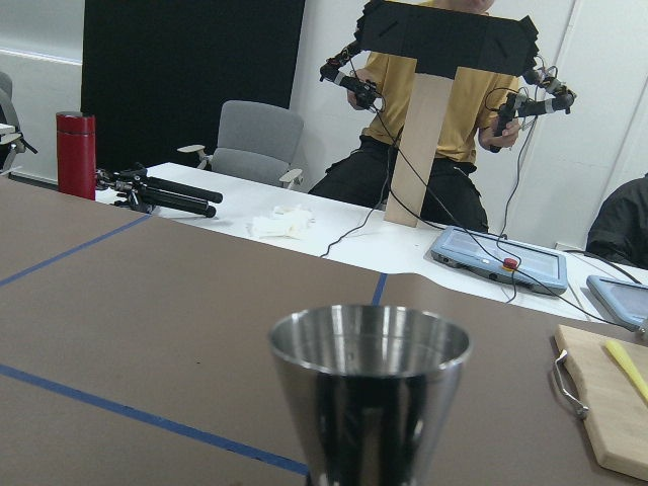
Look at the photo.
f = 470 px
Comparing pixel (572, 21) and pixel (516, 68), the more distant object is pixel (572, 21).
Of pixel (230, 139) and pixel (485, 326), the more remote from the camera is pixel (230, 139).
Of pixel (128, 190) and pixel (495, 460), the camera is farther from pixel (128, 190).
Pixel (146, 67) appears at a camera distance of 2.48 m.
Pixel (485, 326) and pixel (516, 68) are 0.77 m apart.
